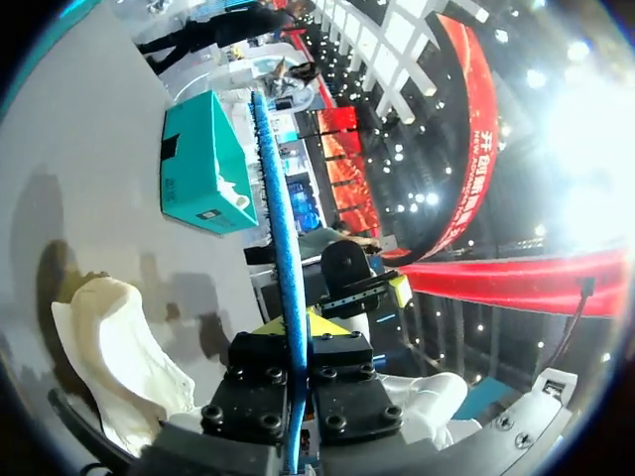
[request] Compute the depth of pixel [458, 380] in camera coordinates.
[A] 61 cm
[B] 30 cm
[C] 43 cm
[D] 21 cm
[reply] B
[request] How far off is pixel [279, 378] from whoever took this picture?
[A] 6 cm
[B] 3 cm
[reply] A
[request] In this picture, how far from the camera is pixel [428, 129]?
[A] 443 cm
[B] 957 cm
[C] 651 cm
[reply] A
